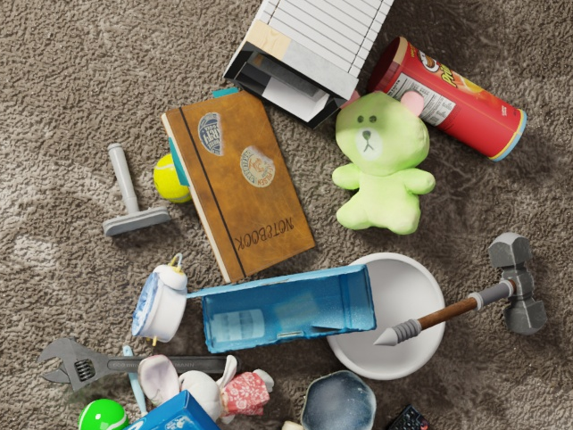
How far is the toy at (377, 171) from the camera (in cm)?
112.8
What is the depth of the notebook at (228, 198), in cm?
108.9
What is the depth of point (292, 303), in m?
1.011
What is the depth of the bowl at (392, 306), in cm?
115.5
